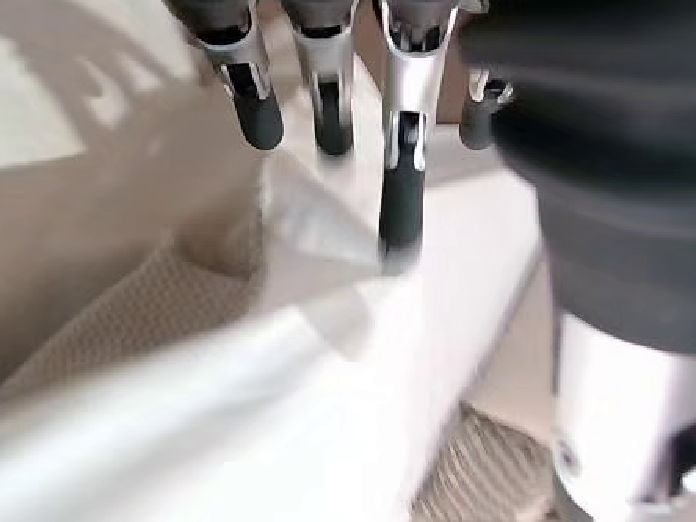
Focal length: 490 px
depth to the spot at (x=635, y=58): 6.1 centimeters
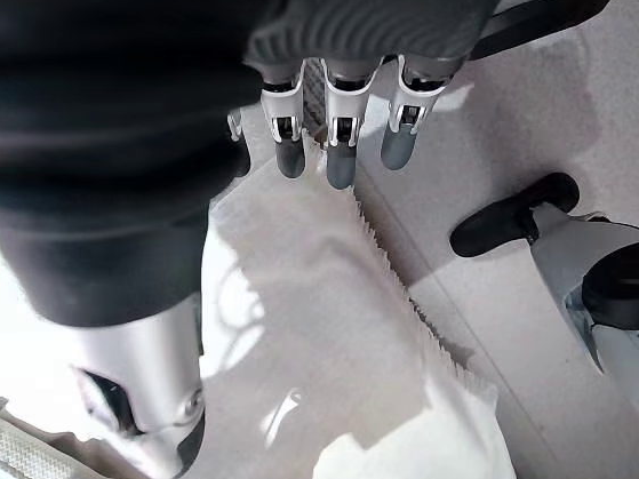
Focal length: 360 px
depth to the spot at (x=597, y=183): 65.2 centimeters
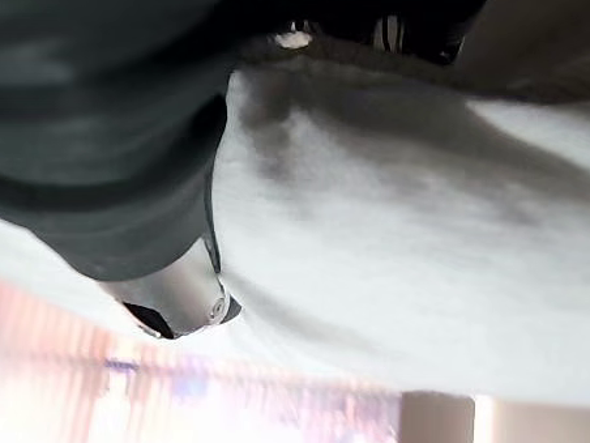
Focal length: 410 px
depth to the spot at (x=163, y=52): 6.5 centimeters
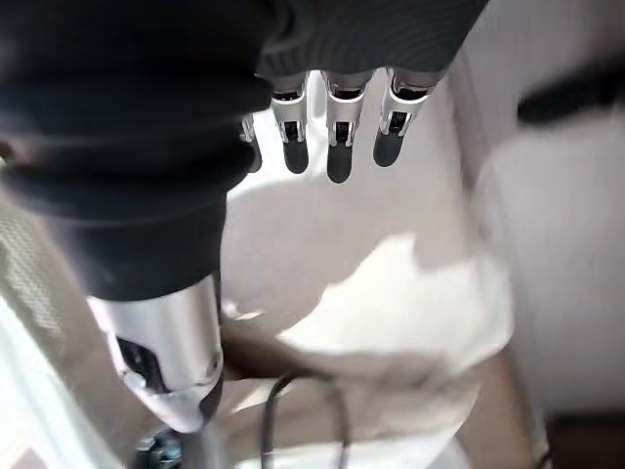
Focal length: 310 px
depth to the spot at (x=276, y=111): 15.8 centimeters
